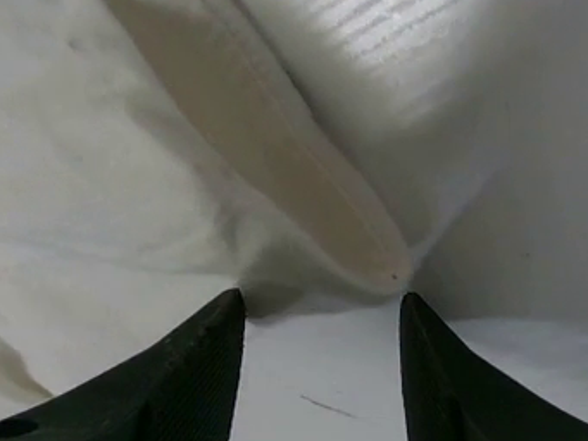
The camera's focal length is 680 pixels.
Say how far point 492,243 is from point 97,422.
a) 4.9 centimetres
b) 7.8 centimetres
b) 7.8 centimetres
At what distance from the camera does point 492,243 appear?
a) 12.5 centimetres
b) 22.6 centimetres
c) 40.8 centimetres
a) 12.5 centimetres
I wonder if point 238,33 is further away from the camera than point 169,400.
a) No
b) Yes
b) Yes
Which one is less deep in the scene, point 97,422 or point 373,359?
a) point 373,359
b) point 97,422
b) point 97,422
